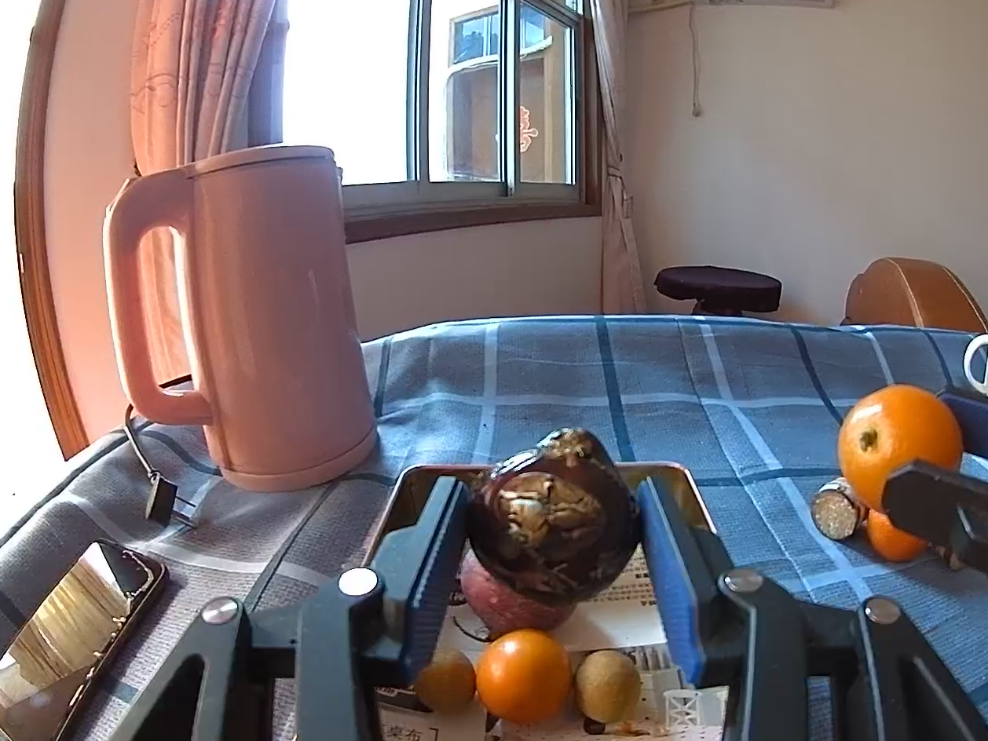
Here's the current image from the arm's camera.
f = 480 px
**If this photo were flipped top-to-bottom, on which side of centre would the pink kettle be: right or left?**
left

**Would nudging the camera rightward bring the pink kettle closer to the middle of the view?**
no

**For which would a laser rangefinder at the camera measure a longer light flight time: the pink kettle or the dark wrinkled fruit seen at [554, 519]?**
the pink kettle

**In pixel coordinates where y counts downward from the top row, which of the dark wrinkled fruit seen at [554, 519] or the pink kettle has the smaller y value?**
the pink kettle

